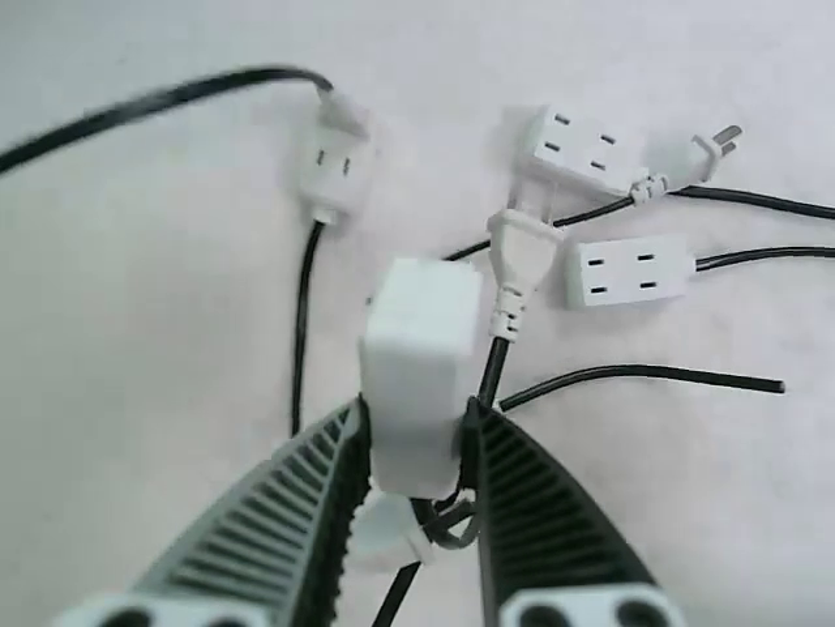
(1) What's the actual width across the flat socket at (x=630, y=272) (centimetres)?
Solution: 2.8 centimetres
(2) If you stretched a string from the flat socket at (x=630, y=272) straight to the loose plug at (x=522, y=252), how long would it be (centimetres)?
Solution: 8.6 centimetres
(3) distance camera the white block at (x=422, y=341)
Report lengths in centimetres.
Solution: 10.7 centimetres
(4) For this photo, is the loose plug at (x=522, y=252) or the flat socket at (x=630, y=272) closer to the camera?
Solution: The loose plug
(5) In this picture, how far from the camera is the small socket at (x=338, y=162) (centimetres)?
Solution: 27.1 centimetres
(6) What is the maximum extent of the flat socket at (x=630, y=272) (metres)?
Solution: 0.061 metres
